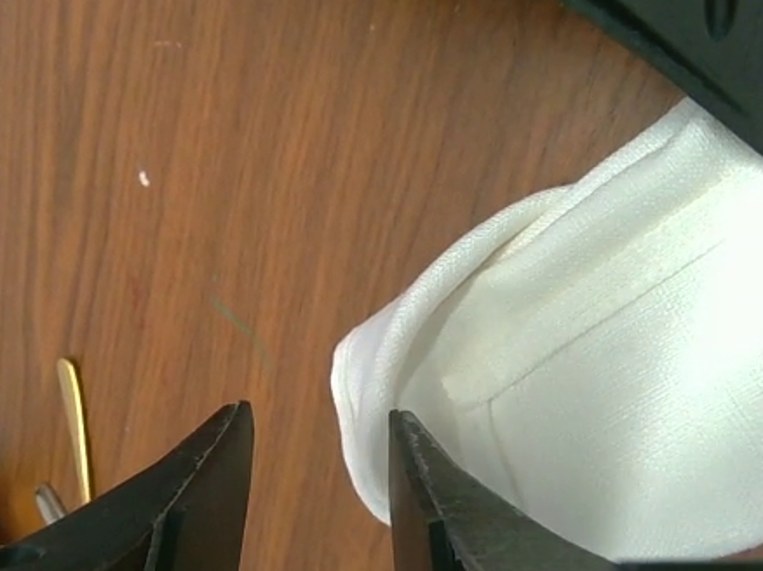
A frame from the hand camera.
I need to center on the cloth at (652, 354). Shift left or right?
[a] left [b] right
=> b
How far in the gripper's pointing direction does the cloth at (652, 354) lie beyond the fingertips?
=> 11 millimetres.
